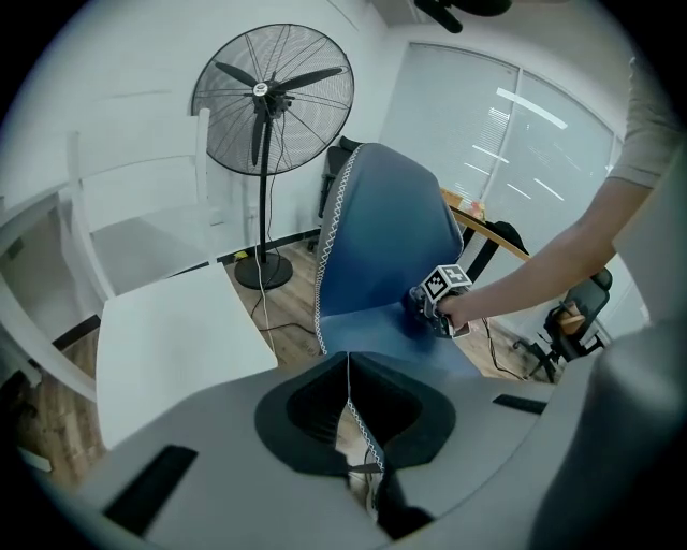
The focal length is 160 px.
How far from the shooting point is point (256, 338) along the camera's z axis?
0.949 ft

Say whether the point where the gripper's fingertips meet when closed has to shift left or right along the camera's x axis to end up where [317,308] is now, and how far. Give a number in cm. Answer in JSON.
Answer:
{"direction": "left", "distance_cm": 7.1}

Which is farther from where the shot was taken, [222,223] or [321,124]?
[222,223]

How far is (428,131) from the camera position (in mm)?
1047

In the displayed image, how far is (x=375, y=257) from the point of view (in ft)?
1.105

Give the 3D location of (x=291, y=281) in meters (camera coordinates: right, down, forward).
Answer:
(-0.363, 0.057, 1.073)

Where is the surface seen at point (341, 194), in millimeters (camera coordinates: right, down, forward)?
(-4, -115, 223)

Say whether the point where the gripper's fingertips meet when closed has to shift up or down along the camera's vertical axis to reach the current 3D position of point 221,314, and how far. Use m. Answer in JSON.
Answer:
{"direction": "down", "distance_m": 0.036}

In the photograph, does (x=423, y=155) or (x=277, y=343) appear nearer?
(x=277, y=343)

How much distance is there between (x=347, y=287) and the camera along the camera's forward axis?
13.66 inches

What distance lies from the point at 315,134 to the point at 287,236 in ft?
3.164

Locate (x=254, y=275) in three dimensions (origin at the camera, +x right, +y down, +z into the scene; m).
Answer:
(-0.588, 0.012, 0.985)

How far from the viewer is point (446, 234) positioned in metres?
0.419

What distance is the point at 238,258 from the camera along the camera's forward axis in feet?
3.529

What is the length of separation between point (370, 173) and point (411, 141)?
1.459 meters

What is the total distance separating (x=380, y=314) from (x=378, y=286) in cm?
9.5

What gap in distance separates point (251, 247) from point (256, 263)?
175 millimetres

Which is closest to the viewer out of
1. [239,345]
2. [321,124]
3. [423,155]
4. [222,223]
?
[239,345]

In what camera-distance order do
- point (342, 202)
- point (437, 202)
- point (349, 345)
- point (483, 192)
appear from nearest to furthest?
point (342, 202) → point (349, 345) → point (437, 202) → point (483, 192)

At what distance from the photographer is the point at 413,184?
0.325 metres

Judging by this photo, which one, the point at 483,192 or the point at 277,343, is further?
the point at 483,192

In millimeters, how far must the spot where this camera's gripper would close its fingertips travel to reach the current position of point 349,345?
255

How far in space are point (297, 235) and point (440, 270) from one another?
4.643 ft

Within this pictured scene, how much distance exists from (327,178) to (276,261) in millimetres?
683

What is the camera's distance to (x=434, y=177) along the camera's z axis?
0.365 meters

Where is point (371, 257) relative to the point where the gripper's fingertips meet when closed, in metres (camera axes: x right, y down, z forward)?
(0.048, -0.087, 0.222)

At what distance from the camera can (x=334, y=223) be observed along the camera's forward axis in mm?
211
